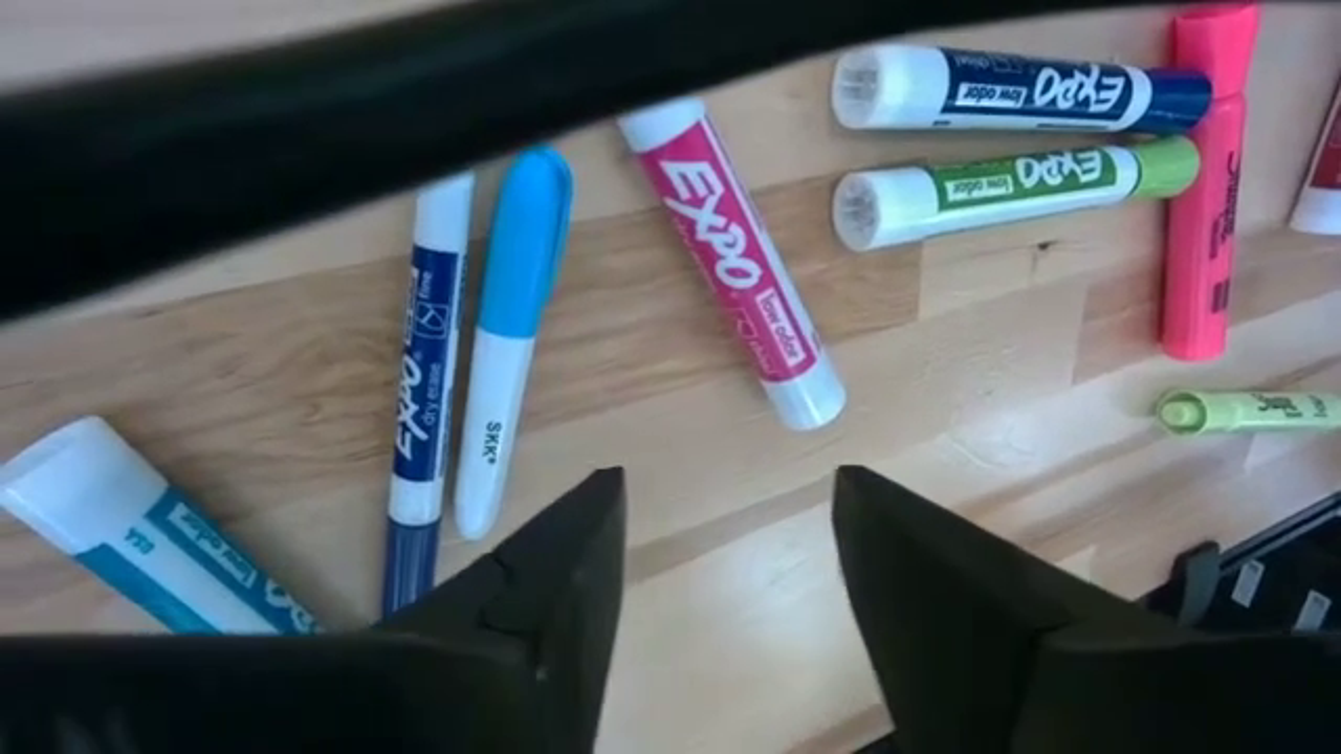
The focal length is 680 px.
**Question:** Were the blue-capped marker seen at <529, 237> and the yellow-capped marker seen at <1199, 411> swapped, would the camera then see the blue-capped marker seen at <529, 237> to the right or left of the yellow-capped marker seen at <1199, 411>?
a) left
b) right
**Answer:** b) right

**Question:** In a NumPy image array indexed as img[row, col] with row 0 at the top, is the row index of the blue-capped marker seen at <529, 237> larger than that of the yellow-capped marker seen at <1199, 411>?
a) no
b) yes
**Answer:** a) no

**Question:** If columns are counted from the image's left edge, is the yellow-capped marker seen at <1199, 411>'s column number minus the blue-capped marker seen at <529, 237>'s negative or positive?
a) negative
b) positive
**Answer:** b) positive

